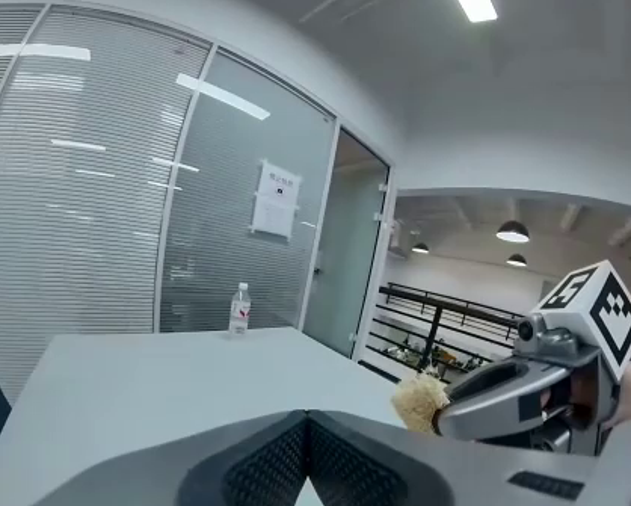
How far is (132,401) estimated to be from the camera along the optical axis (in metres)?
0.317

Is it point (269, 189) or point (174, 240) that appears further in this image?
point (269, 189)

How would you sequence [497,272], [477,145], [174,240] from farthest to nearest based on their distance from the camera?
1. [497,272]
2. [477,145]
3. [174,240]

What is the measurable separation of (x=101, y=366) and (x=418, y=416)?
68.6 centimetres

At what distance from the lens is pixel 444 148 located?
2171 millimetres

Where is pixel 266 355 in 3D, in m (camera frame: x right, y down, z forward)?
(-0.161, 0.333, 0.679)

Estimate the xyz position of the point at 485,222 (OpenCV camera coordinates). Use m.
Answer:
(2.776, -0.597, 3.338)

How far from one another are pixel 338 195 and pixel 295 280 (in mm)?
1090

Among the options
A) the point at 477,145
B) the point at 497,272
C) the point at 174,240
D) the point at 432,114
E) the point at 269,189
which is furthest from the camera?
the point at 497,272

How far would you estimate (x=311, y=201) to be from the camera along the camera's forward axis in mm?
1700

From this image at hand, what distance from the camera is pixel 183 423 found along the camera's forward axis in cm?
30.5

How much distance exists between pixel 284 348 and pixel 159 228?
2.892 feet

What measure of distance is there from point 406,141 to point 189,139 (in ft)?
7.659

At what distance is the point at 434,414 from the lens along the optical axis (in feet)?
0.408

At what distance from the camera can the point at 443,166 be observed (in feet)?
7.061

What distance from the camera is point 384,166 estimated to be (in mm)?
2419

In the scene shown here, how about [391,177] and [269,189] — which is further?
[391,177]

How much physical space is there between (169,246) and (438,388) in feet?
4.183

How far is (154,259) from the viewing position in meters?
1.022

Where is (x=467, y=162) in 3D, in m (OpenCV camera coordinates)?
(1.443, -0.920, 1.977)

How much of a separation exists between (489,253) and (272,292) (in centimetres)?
442.9

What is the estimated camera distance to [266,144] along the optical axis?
4.645 feet

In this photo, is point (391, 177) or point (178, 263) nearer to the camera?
point (178, 263)
